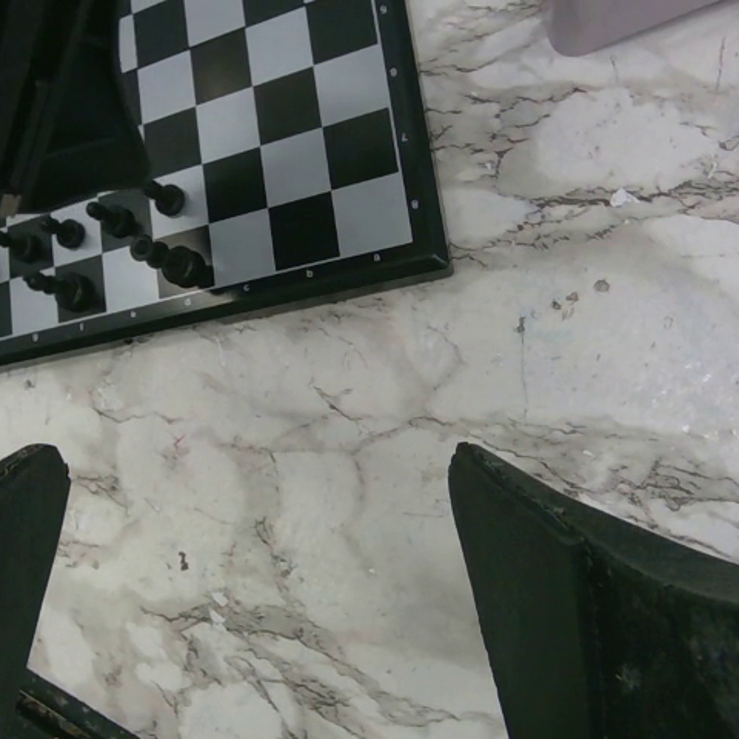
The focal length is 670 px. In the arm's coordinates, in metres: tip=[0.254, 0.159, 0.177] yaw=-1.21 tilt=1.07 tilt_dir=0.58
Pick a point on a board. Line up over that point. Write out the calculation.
Board: at (271, 83)
Going straight down, the gripper lands at: (405, 467)
Error right in the image ≈ -0.052 m
Error up in the image ≈ 0.184 m
Image right, in the arm's axes = (cos(yaw), sin(yaw)) = (cos(-1.21), sin(-1.21)) = (0.353, -0.936)
Image up, in the arm's axes = (-sin(yaw), cos(yaw)) = (0.936, 0.353)
Move = error right · image right + error up · image up = -0.052 · (0.353, -0.936) + 0.184 · (0.936, 0.353) = (0.154, 0.114) m
Goal = tip + move = (0.254, 0.159) + (0.154, 0.114) = (0.408, 0.273) m
Distance to move = √(0.154² + 0.114²) = 0.192 m
Lined up before moving (within 0.02 m)? 0.192 ≥ 0.02, so no
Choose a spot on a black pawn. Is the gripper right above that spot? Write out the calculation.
Black pawn: at (167, 196)
Going straight down, the gripper lands at: (405, 467)
Error right in the image ≈ -0.108 m
Error up in the image ≈ 0.136 m
Image right, in the arm's axes = (cos(yaw), sin(yaw)) = (cos(-1.21), sin(-1.21)) = (0.353, -0.936)
Image up, in the arm's axes = (-sin(yaw), cos(yaw)) = (0.936, 0.353)
Move = error right · image right + error up · image up = -0.108 · (0.353, -0.936) + 0.136 · (0.936, 0.353) = (0.089, 0.149) m
Goal = tip + move = (0.254, 0.159) + (0.089, 0.149) = (0.343, 0.308) m
Distance to move = √(0.089² + 0.149²) = 0.174 m
Lined up (within 0.02 m)? 0.174 ≥ 0.02, so no
